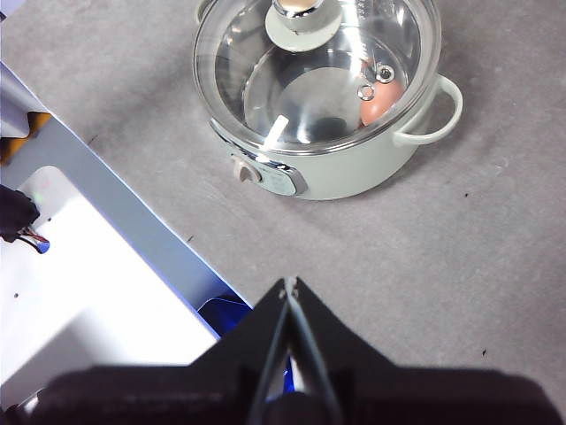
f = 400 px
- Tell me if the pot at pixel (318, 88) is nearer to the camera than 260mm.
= no
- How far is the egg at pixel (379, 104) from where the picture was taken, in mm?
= 441
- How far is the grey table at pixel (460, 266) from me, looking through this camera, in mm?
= 426
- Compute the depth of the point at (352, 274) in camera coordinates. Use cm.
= 44.6
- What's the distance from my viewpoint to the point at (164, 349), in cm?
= 49.3
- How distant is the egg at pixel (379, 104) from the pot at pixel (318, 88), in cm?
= 10.2
